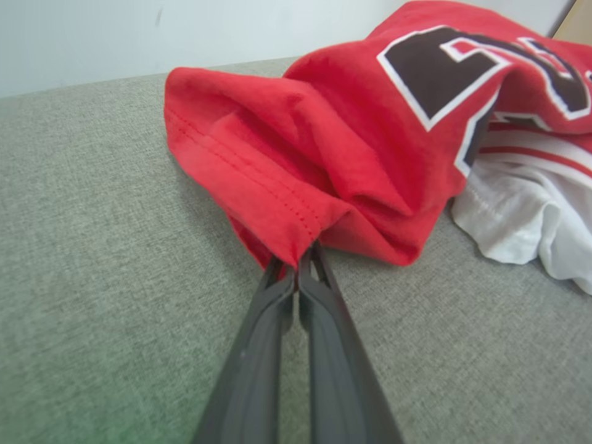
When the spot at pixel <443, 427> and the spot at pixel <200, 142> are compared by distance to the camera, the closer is the spot at pixel <443, 427>.
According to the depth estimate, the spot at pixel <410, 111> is 3.9 inches from the camera.
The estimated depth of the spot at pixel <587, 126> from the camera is 4.5 inches.
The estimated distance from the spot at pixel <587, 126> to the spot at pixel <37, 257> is 8.2 inches.
